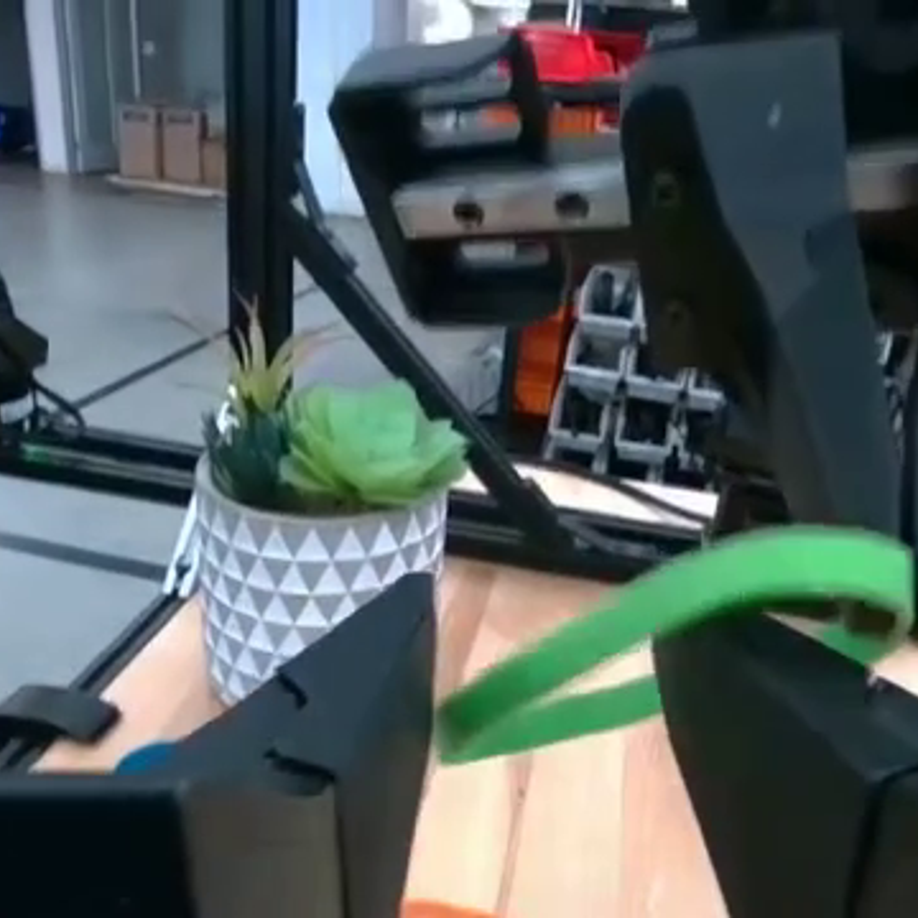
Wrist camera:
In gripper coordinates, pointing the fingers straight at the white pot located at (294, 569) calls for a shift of 8.7 cm to the left and 12.3 cm down.
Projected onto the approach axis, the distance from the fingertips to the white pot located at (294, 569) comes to 24.2 cm.
